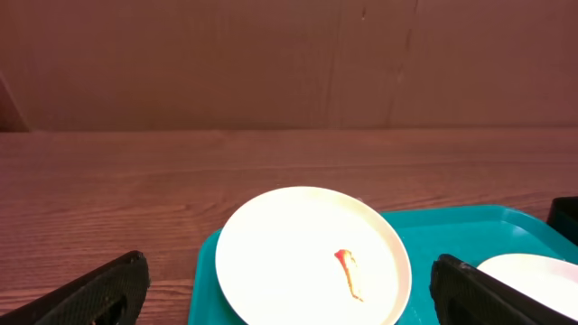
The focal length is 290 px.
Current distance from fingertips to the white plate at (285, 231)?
About 9.2 inches.
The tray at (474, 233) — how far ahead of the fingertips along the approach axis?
About 8.4 inches.
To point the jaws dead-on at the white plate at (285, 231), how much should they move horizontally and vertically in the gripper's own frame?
0.2 inches to the left, 5.5 inches down.
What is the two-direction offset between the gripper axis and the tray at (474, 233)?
8.9 inches to the right, 6.4 inches down.
